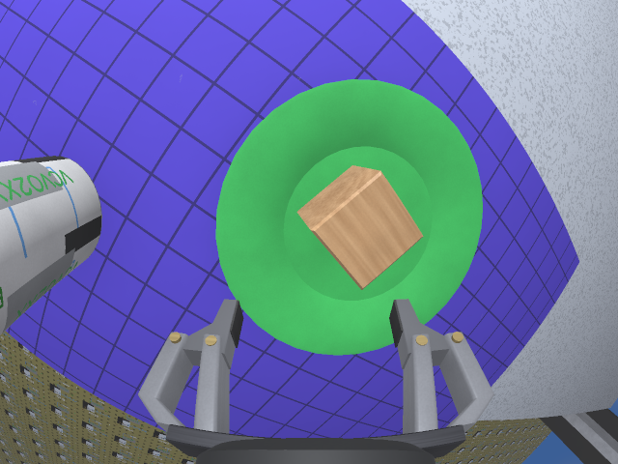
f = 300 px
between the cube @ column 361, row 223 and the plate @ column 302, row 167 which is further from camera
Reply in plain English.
The plate is further away.
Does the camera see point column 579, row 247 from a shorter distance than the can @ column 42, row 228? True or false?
false
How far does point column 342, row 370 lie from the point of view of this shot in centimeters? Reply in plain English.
The camera is 22.6 cm from point column 342, row 370.
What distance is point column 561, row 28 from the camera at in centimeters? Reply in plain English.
18.3 cm.
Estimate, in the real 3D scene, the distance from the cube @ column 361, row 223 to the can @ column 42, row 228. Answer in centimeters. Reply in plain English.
Estimated: 14.8 cm.
